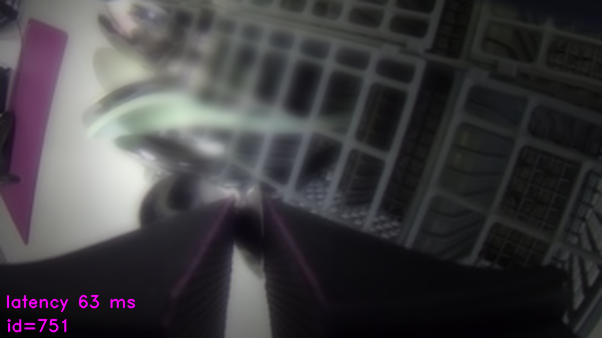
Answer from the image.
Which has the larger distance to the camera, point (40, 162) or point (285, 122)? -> point (40, 162)
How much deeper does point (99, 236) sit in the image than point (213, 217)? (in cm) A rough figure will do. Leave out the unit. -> 35
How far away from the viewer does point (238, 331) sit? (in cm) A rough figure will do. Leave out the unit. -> 31
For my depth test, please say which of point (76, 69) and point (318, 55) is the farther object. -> point (76, 69)
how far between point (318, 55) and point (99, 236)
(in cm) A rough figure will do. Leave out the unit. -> 40
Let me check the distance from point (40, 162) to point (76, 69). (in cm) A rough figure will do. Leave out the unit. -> 17
